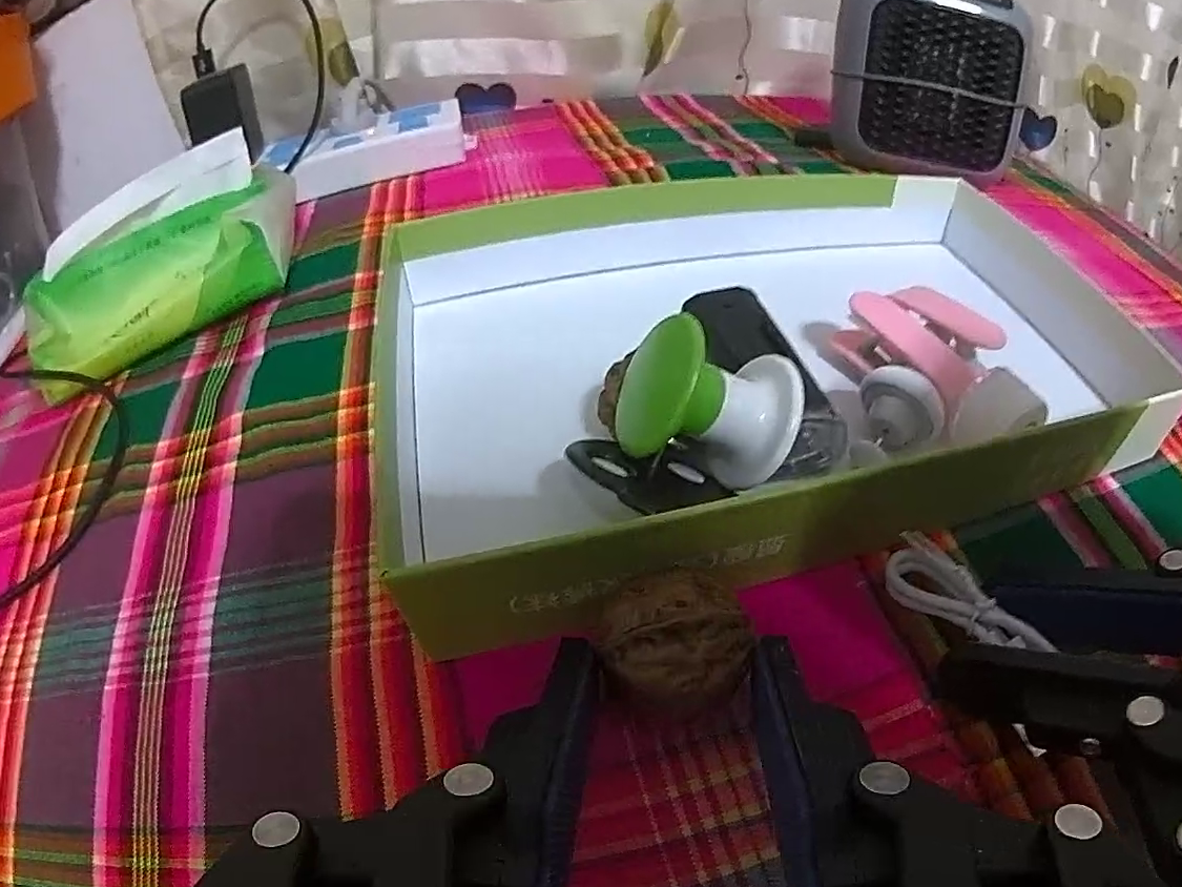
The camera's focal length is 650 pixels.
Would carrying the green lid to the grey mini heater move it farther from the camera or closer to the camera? farther
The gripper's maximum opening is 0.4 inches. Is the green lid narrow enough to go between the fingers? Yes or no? No
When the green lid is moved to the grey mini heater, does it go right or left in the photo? right
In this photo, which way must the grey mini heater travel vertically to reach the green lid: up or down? down
